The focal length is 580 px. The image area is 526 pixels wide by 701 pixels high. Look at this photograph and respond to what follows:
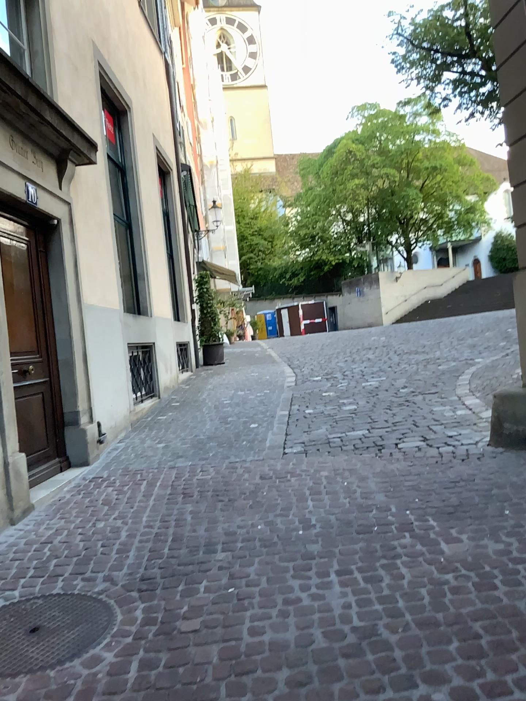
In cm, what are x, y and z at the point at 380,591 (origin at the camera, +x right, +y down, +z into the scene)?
(53, 111, 261)

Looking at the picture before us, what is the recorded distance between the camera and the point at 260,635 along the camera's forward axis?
240cm

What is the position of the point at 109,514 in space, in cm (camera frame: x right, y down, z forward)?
(-104, 118, 400)

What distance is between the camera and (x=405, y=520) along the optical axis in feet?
11.1

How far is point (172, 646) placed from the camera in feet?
7.91

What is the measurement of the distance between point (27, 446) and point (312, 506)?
7.93 ft

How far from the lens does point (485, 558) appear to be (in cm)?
279

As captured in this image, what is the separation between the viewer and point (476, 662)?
2.07 m

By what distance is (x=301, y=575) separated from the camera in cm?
288

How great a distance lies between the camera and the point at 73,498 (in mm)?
4406

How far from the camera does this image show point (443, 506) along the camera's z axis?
355cm

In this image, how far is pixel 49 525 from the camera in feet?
12.7

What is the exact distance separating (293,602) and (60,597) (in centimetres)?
118

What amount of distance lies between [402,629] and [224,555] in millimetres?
1174

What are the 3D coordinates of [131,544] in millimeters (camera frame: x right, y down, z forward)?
(-777, 1206, 3484)
